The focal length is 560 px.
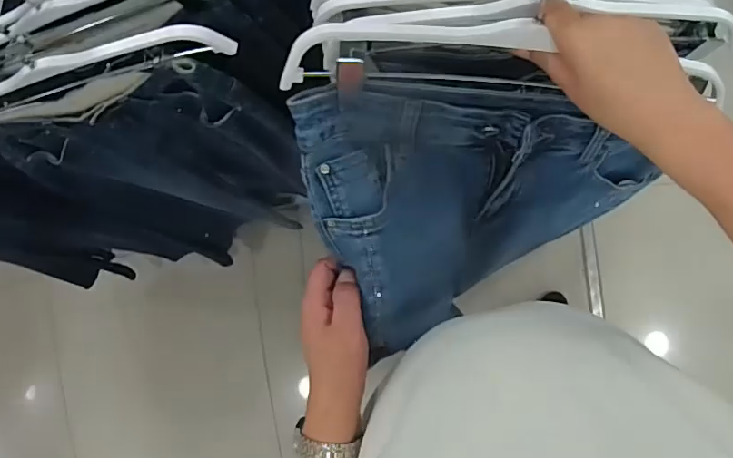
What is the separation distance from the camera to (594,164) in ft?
1.592

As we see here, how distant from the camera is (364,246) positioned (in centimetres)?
46.2

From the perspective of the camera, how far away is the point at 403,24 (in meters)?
0.398

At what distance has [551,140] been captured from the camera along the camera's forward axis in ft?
1.482

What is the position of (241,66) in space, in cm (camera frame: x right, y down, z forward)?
(-14.3, -18.5, 60.0)

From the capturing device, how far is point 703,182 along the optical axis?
1.070 ft

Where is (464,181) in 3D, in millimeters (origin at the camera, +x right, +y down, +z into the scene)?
(89, -45, 508)

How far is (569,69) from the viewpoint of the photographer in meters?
0.362

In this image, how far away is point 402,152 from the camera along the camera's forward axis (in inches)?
18.49

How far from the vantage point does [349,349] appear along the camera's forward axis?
460 millimetres

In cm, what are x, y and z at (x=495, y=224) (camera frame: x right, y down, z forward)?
(13.0, -0.5, 55.7)

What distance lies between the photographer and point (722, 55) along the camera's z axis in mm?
1498
